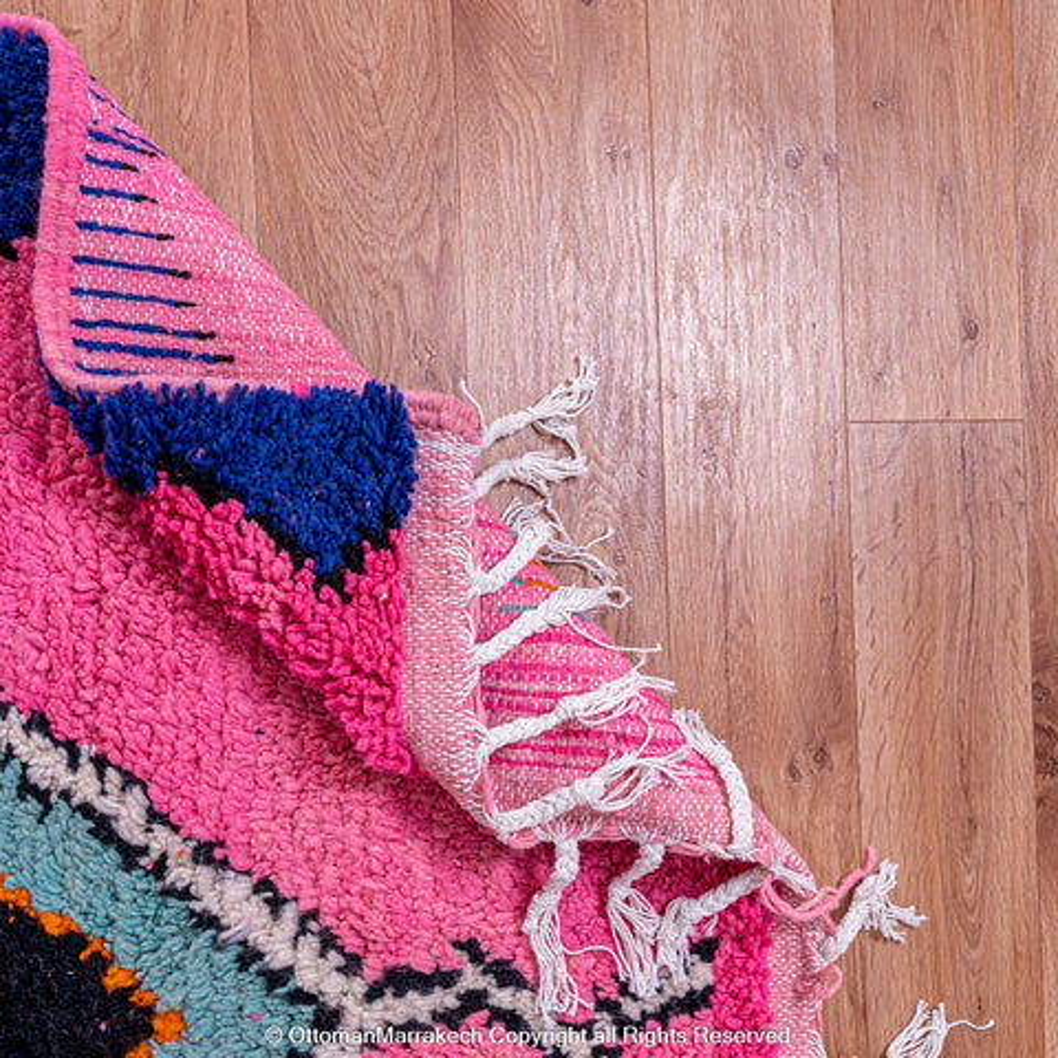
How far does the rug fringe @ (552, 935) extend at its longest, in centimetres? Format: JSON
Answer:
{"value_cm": 10.0}
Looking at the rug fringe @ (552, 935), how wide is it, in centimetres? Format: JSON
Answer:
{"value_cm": 2.1}
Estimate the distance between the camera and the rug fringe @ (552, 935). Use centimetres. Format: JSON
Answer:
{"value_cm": 58.7}
